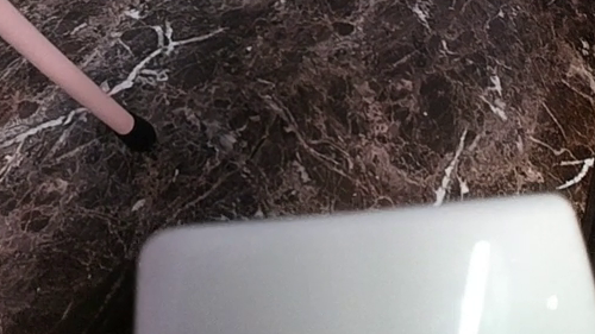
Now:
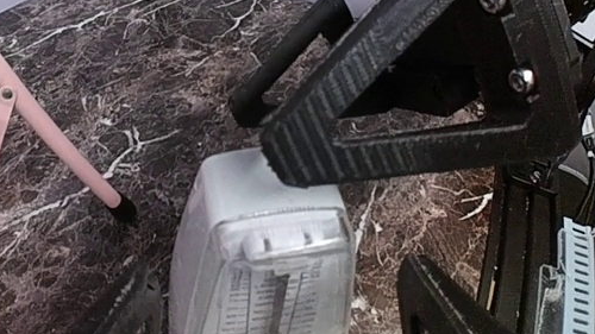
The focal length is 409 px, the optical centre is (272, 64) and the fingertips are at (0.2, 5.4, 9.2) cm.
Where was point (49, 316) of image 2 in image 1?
[35, 271]
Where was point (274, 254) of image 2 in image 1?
out of view
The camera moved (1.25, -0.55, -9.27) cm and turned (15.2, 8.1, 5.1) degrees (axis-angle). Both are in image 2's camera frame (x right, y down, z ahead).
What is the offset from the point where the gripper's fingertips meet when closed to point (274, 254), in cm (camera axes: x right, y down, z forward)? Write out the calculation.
Same point in image 1: out of view, so can't triangulate
Depth ≈ 9.0 cm
Right of the camera ≈ 0.1 cm
Down from the camera ≈ 4.5 cm
Offset = (right, down, depth) − fingertips = (0.1, 4.5, 9.0) − (0.2, 5.4, 9.2) = (-0.1, -0.9, -0.2) cm
Between the fingers? yes
